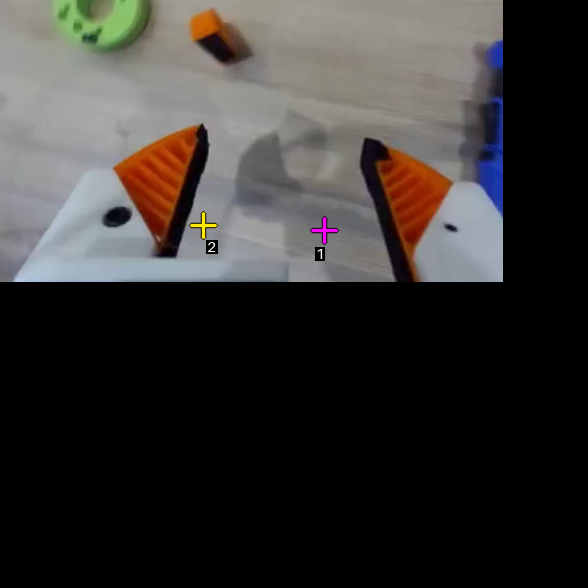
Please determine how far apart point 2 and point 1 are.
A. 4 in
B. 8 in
A
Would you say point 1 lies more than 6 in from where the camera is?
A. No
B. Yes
B
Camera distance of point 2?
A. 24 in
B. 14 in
B
